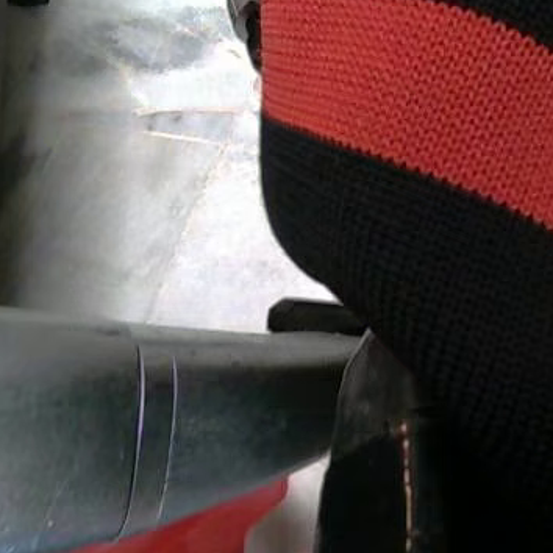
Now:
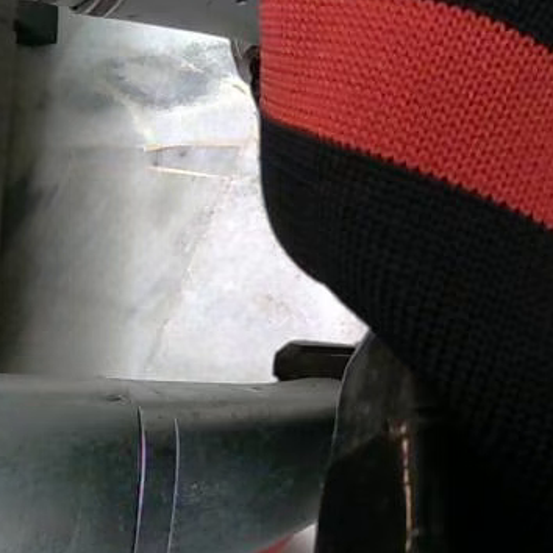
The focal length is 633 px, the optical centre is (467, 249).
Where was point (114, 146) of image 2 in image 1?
[108, 110]
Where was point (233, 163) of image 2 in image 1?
[228, 128]
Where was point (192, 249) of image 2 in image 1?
[187, 214]
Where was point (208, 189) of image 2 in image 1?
[203, 155]
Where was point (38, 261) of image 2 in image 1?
[32, 224]
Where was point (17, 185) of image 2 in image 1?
[10, 147]
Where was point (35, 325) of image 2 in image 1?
[29, 288]
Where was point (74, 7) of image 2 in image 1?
out of view
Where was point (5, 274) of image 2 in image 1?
out of view
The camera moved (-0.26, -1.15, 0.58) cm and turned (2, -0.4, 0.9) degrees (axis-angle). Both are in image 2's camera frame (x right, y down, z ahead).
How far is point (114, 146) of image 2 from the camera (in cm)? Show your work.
Match in image 1: (108, 110)
Lens distortion: small
Corrected for the turn = (108, 110) rotated by (-2, 0.4, -0.9) degrees = (114, 139)
Shift in y = 139 − 146 = -7 px, too small to triangulate
Estimated depth ≈ 88.9 cm
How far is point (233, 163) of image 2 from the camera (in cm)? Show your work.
Match in image 1: (228, 128)
Lens distortion: small
Corrected for the turn = (228, 128) rotated by (-2, 0.4, -0.9) degrees = (233, 155)
Shift in y = 155 − 163 = -8 px, too small to triangulate
Estimated depth ≈ 85.5 cm
